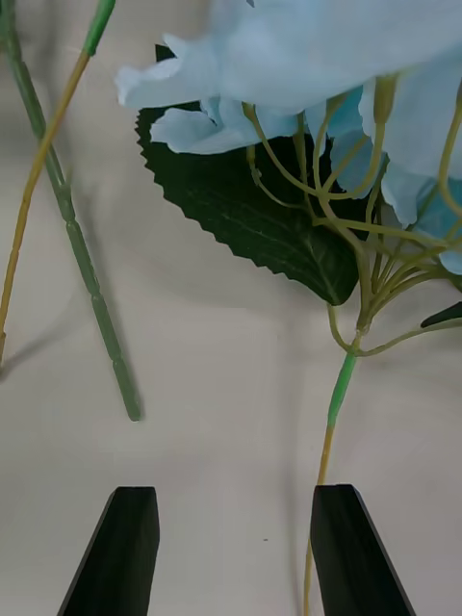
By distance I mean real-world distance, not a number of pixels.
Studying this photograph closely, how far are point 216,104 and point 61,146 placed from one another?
0.292 feet

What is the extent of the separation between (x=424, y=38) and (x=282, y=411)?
0.464 feet

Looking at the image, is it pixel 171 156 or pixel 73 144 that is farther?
pixel 73 144

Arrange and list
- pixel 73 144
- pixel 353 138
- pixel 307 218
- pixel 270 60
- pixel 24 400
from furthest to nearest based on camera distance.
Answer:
pixel 24 400, pixel 73 144, pixel 307 218, pixel 353 138, pixel 270 60

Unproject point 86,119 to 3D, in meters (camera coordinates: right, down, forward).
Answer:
(-0.059, -0.080, 0.159)

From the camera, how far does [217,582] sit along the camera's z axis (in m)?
0.197

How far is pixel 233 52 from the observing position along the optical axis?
0.072 metres

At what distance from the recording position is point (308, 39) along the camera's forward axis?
6.9 centimetres

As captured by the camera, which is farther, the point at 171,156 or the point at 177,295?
the point at 177,295

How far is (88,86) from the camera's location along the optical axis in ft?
0.511

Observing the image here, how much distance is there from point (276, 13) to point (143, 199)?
10.3 cm

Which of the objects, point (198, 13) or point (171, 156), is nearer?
point (171, 156)

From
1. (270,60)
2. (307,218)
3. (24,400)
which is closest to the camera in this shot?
(270,60)

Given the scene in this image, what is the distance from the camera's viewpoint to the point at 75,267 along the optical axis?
0.173m

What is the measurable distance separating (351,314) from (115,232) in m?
0.108

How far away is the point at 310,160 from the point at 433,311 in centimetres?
8.1

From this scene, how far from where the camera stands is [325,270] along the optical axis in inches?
5.27

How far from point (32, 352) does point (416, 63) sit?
7.40 inches

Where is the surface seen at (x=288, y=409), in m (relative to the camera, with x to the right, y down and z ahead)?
(0.028, 0.045, 0.170)

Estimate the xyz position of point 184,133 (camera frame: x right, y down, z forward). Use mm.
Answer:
(-12, -49, 104)

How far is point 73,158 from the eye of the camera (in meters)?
0.163

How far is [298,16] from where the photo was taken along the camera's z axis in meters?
0.069

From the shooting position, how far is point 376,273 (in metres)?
0.127
